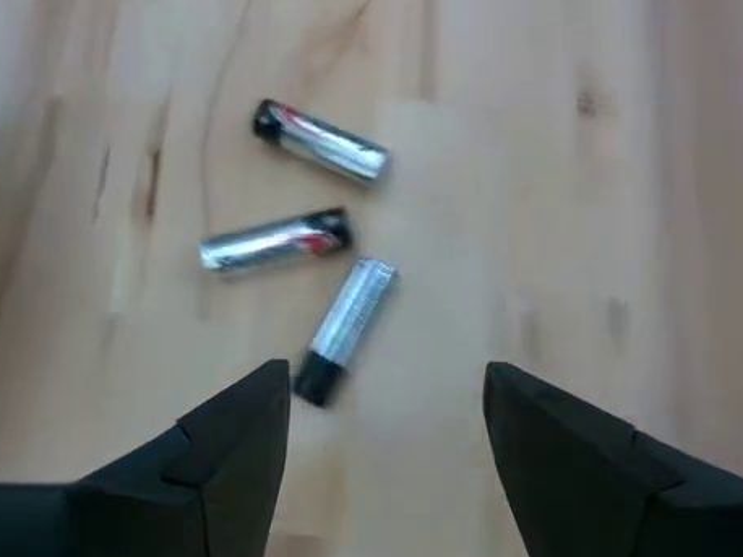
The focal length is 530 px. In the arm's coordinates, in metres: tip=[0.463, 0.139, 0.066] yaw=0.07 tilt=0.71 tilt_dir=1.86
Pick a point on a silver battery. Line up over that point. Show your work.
Silver battery: at (369, 283)
Going straight down, the gripper lands at: (413, 421)
Offset right in the image ≈ -0.010 m
Offset up in the image ≈ 0.041 m
Image right, in the arm's axes = (cos(yaw), sin(yaw)) = (cos(0.07), sin(0.07)) = (0.998, 0.070)
Image up, in the arm's axes = (-sin(yaw), cos(yaw)) = (-0.070, 0.998)
Move = offset right × image right + offset up × image up = -0.010 × (0.998, 0.070) + 0.041 × (-0.070, 0.998) = (-0.013, 0.040) m
Target = tip + move = (0.463, 0.139) + (-0.013, 0.040) = (0.450, 0.179) m
Length of the move = √((-0.013)² + 0.040²) = 0.042 m
Lined up already (within 0.02 m)? 0.042 ≥ 0.02, so no
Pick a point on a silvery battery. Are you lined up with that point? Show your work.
Silvery battery: at (309, 137)
Going straight down, the gripper lands at: (413, 421)
Offset right in the image ≈ -0.029 m
Offset up in the image ≈ 0.095 m
Image right, in the arm's axes = (cos(yaw), sin(yaw)) = (cos(0.07), sin(0.07)) = (0.998, 0.070)
Image up, in the arm's axes = (-sin(yaw), cos(yaw)) = (-0.070, 0.998)
Move = offset right × image right + offset up × image up = -0.029 × (0.998, 0.070) + 0.095 × (-0.070, 0.998) = (-0.036, 0.093) m
Target = tip + move = (0.463, 0.139) + (-0.036, 0.093) = (0.427, 0.232) m
Length of the move = √((-0.036)² + 0.093²) = 0.100 m
Lined up (within 0.02 m)? 0.100 ≥ 0.02, so no
